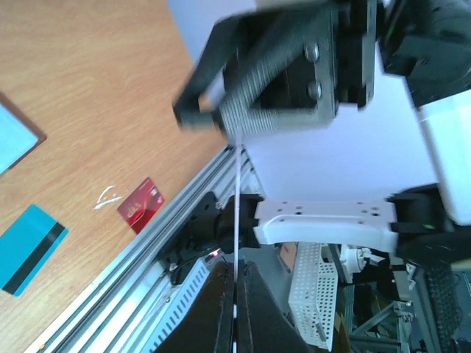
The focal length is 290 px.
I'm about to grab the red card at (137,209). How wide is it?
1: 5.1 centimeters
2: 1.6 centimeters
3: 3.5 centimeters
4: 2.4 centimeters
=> 1
